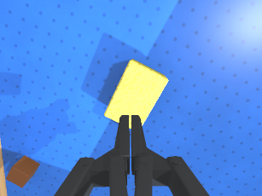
| the cube at column 22, row 171 depth (from camera) | 283 mm |
| the spot at pixel column 229, row 49 depth (from camera) | 235 mm |
| the sponge at column 136, row 92 depth (from camera) | 222 mm |
| the spot at pixel column 103, row 40 depth (from camera) | 244 mm |
| the spot at pixel column 226, row 90 depth (from camera) | 251 mm |
